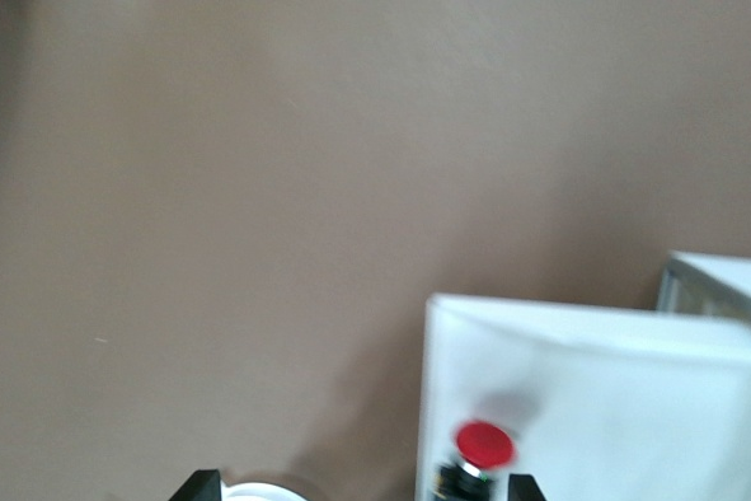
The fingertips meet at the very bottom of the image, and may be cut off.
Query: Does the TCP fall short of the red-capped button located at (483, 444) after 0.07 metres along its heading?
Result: yes
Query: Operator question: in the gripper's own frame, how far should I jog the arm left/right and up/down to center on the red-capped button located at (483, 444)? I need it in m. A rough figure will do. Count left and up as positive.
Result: [-0.06, -0.04]
